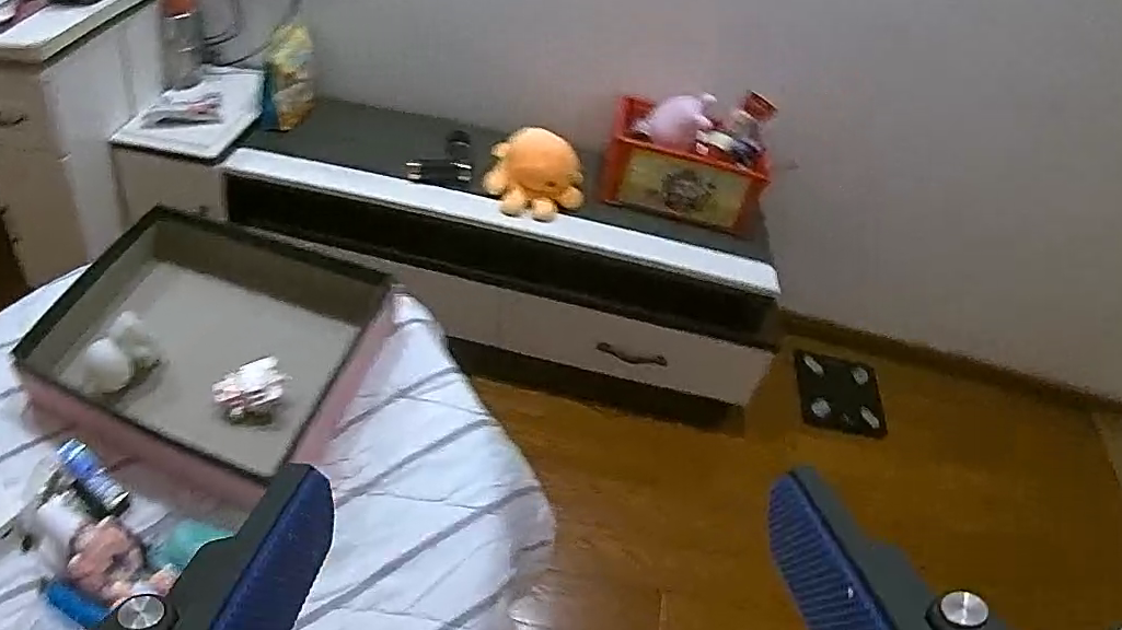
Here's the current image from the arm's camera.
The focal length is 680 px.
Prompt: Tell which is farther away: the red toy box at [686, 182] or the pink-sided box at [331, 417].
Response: the red toy box

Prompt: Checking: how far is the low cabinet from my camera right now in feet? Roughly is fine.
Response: 4 ft

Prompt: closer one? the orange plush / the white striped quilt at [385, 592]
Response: the white striped quilt

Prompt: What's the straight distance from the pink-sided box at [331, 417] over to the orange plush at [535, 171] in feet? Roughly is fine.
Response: 3 ft

